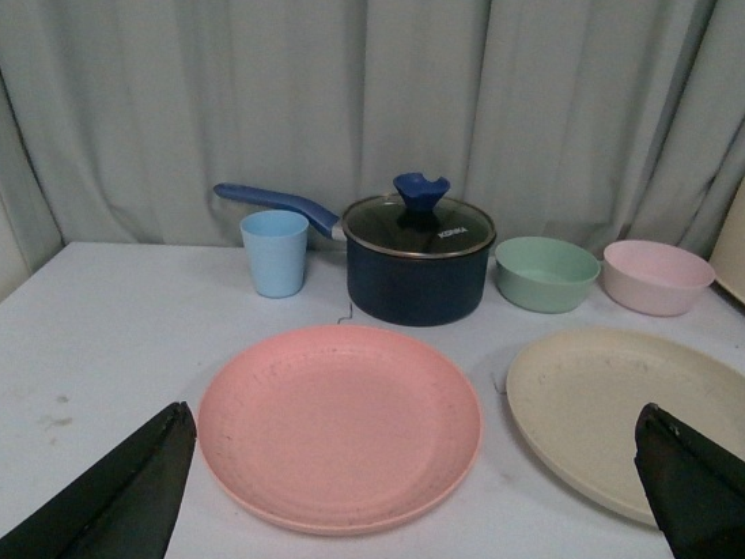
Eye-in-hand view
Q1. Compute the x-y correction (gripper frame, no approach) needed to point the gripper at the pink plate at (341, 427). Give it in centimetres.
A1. It's 1.9 cm left and 25.3 cm down in the gripper's frame.

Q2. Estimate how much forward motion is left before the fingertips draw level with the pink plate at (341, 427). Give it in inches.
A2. Still 10.2 in.

